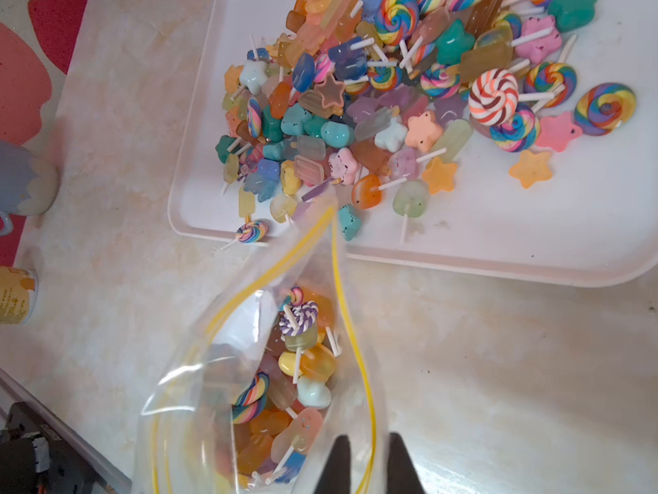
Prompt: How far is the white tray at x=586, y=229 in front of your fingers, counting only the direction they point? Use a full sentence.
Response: Looking down the gripper's axis, the fingertips are behind the white tray at x=586, y=229 by 9.6 cm.

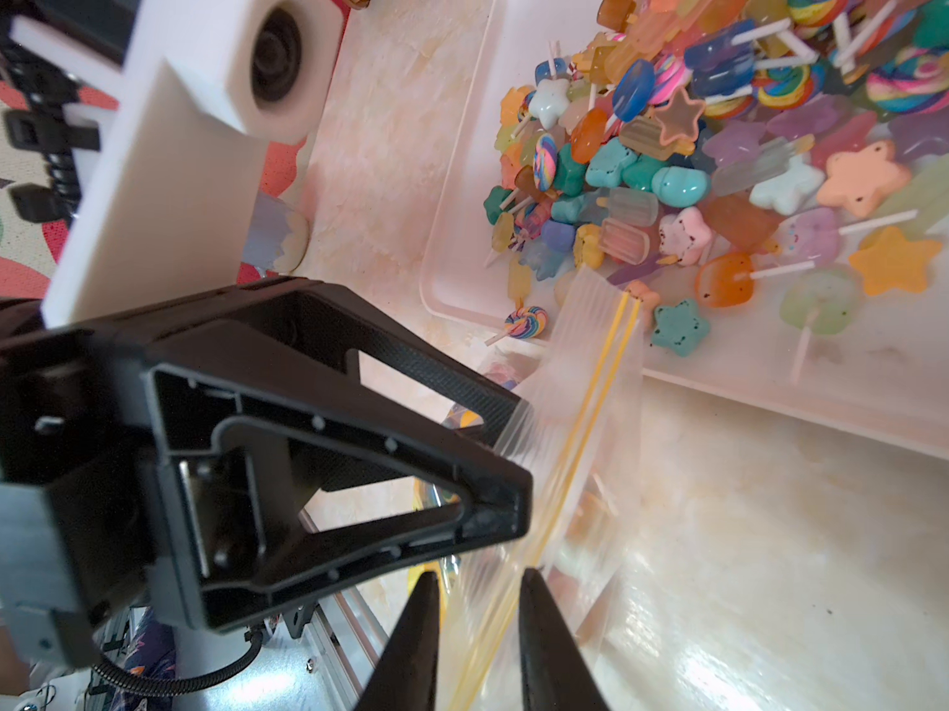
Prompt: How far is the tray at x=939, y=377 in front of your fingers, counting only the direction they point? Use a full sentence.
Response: Looking down the gripper's axis, the fingertips are behind the tray at x=939, y=377 by 5.4 cm.

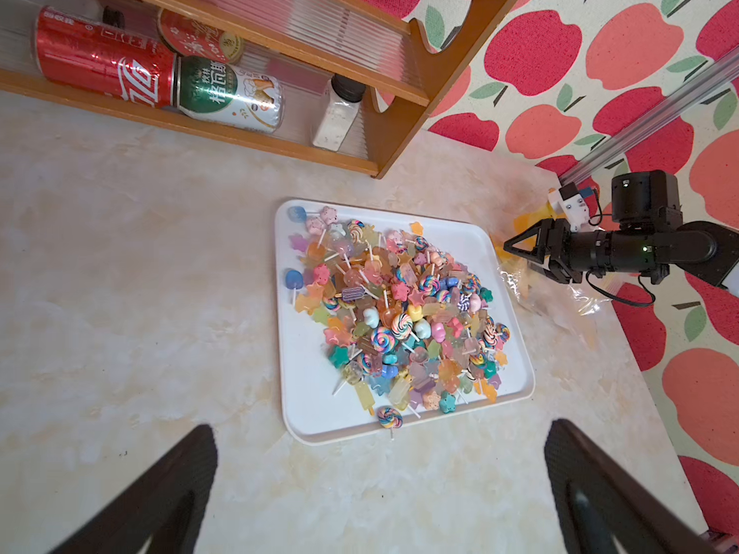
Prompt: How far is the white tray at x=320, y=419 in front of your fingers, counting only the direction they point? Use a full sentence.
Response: Looking down the gripper's axis, the fingertips are behind the white tray at x=320, y=419 by 17.4 cm.

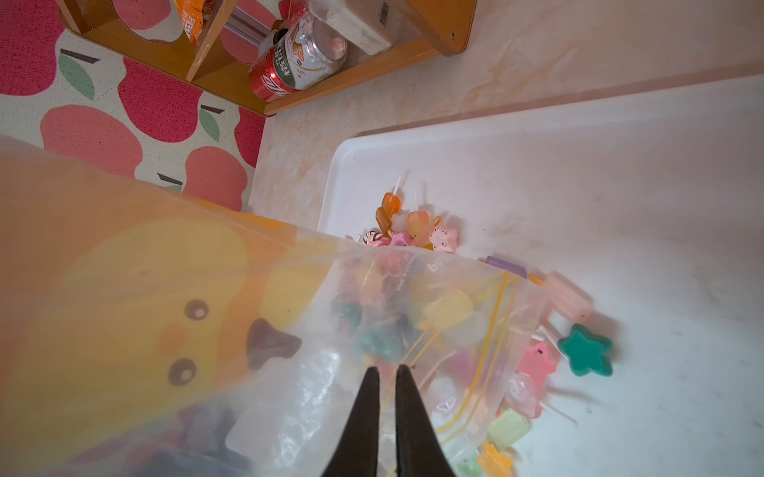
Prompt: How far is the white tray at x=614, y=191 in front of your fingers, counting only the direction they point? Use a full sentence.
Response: Looking down the gripper's axis, the fingertips are behind the white tray at x=614, y=191 by 7.9 cm.

